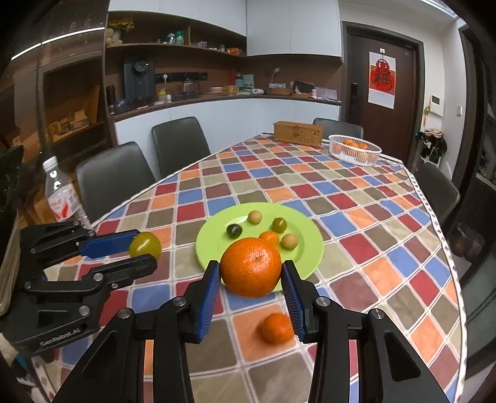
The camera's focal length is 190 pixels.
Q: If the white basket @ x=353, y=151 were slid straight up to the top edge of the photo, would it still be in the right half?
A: yes
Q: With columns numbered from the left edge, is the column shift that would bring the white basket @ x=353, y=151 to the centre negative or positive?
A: negative
